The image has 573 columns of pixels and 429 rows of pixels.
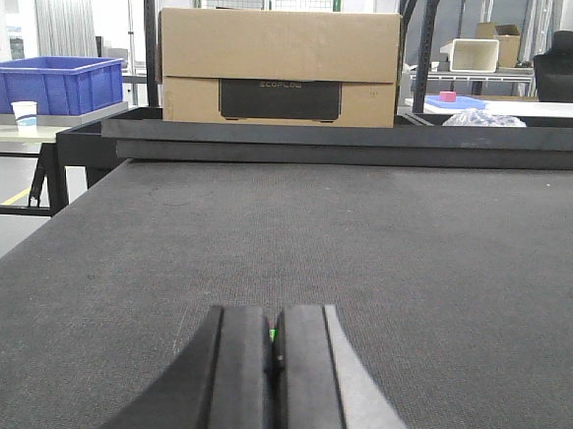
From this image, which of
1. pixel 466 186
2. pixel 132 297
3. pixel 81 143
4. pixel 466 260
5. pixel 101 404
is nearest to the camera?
pixel 101 404

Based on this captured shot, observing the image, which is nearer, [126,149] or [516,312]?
[516,312]

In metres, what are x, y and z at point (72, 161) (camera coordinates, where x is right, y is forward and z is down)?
(-0.590, 1.316, -0.145)

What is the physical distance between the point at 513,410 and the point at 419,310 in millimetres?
131

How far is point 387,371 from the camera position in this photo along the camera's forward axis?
378 millimetres

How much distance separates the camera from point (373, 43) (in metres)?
0.939

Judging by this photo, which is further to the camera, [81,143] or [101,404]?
[81,143]

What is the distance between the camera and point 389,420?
8.1 cm

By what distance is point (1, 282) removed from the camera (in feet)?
1.587

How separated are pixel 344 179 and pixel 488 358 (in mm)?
515

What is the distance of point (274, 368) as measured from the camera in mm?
92

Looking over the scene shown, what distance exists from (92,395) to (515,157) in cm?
91.1

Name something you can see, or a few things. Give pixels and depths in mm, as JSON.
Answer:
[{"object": "conveyor", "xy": [353, 241], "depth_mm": 612}, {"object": "white cup", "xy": [24, 112], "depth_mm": 1397}, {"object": "blue bin", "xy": [53, 84], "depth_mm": 1467}, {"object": "brown cardboard box", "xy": [280, 65], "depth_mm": 940}, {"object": "long dark rail", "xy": [353, 144], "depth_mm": 965}]

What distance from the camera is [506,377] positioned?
37.9cm

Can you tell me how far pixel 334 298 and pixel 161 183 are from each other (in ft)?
1.501

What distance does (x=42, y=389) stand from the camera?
34.0 centimetres

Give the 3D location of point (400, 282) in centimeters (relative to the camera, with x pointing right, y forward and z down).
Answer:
(11.8, 51.6, 7.1)

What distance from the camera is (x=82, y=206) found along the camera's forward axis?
71.1 centimetres
